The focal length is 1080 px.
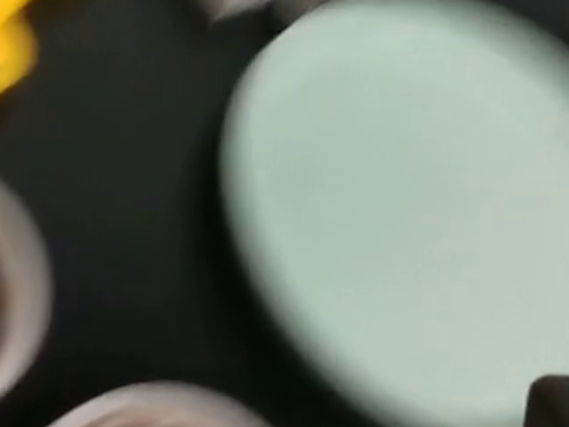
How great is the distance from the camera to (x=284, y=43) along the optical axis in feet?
1.427

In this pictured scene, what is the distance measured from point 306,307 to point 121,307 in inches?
2.67

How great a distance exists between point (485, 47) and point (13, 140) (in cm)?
22.8

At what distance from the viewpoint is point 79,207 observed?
377 millimetres

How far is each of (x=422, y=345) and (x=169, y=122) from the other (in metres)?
0.126

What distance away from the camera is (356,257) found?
41.6cm

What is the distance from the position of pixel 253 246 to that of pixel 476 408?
99 mm

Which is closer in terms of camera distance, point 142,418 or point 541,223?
point 142,418

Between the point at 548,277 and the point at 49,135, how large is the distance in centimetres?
21.1

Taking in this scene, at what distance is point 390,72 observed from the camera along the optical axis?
1.535 ft

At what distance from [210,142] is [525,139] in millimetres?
151

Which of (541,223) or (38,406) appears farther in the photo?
(541,223)

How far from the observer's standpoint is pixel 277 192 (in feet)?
1.352

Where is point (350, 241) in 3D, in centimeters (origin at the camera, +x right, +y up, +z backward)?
(2.5, -1.1, -41.8)

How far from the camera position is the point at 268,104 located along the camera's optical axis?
425 millimetres

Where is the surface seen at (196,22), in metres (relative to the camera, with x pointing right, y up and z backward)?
(-0.036, 0.079, -0.444)

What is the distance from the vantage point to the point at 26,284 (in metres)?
0.348

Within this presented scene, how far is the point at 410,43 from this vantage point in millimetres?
480

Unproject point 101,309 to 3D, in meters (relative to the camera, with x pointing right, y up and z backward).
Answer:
(-0.062, -0.033, -0.363)

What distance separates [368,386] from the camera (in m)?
0.387
